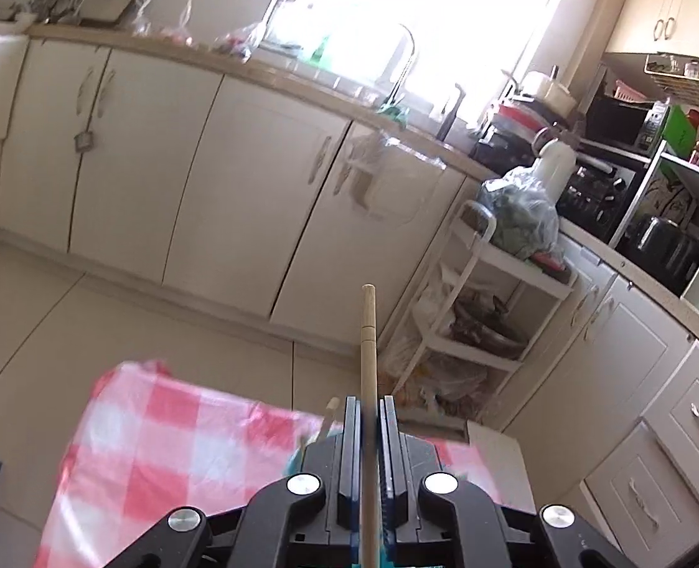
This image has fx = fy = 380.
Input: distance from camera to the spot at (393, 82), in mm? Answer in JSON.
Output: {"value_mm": 1433}
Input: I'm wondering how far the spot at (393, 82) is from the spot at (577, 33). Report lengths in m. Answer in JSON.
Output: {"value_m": 0.958}
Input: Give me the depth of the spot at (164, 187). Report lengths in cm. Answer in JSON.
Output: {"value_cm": 98.2}
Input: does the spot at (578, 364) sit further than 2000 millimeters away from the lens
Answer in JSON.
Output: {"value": false}
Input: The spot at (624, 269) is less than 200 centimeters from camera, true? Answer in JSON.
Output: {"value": true}
